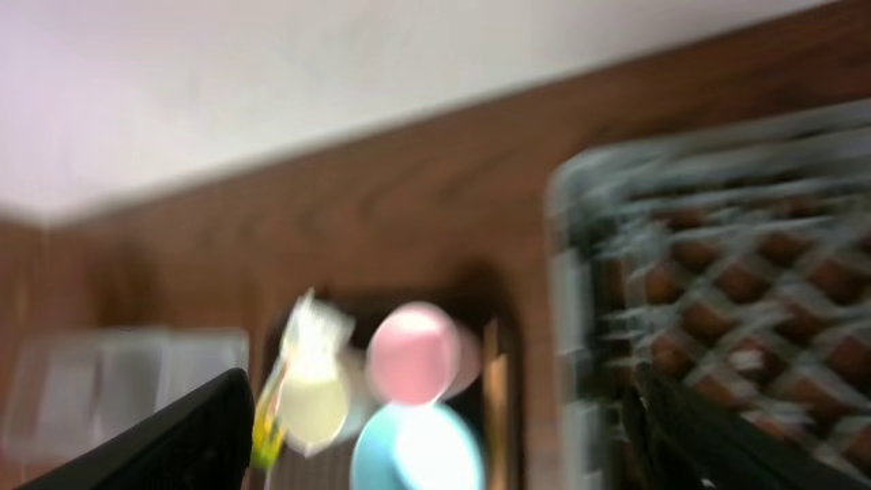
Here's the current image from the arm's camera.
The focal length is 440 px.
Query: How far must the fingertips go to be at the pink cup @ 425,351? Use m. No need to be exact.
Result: ~0.26 m
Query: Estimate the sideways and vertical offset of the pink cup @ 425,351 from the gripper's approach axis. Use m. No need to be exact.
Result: 0.01 m left and 0.15 m down
